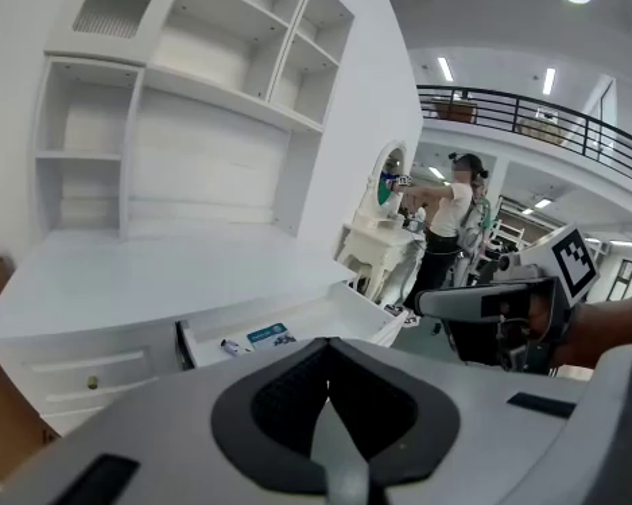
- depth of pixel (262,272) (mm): 594
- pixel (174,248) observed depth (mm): 562
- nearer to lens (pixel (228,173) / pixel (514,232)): pixel (228,173)
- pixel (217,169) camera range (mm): 809
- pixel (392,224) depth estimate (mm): 1968
